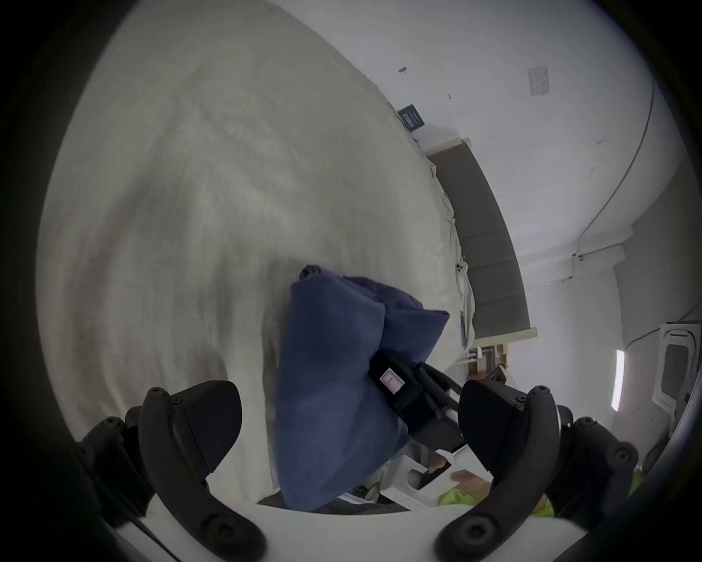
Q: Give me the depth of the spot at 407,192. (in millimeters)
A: 452 mm, roughly.
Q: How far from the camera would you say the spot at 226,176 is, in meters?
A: Depth: 0.109 m.
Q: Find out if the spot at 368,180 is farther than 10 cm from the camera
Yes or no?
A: yes
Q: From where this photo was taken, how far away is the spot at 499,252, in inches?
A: Approximately 31.3 in.
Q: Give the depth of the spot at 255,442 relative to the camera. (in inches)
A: I'd estimate 3.6 in.
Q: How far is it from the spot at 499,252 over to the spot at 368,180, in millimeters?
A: Roughly 829 mm in a straight line.
